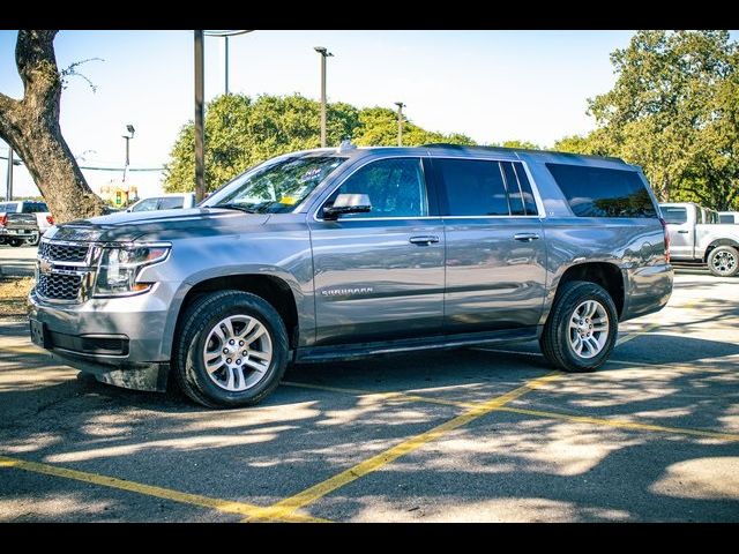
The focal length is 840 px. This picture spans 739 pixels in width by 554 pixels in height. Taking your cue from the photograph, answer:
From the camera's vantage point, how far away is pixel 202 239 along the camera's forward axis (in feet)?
20.0

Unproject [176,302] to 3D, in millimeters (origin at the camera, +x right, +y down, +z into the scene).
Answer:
(-1371, 184, 5969)

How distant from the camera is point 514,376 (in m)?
7.86

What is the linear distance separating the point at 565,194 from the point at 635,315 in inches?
60.3

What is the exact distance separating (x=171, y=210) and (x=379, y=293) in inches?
72.2

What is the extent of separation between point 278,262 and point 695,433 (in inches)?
127

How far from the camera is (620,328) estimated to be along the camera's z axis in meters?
11.6

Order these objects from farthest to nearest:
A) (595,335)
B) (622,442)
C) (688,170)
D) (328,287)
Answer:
1. (688,170)
2. (595,335)
3. (328,287)
4. (622,442)

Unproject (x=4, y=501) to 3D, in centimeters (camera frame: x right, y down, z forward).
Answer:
(-182, 112, 420)

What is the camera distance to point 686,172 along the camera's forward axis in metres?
48.9

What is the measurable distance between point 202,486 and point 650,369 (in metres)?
5.30

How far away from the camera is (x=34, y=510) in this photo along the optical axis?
4.09 metres

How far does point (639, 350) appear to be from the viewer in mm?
9625

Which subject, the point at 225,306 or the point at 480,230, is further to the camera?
the point at 480,230

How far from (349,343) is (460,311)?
43.1 inches

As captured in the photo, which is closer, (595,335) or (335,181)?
(335,181)

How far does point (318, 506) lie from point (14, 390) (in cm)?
359

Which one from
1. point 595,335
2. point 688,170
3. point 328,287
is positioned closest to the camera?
point 328,287

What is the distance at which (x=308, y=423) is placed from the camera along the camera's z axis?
593 centimetres

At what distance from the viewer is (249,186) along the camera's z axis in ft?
24.1

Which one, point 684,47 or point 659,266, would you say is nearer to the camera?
point 659,266

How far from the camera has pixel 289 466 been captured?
4898 mm

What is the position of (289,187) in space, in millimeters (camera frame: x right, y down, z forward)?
(-667, -744, 7000)
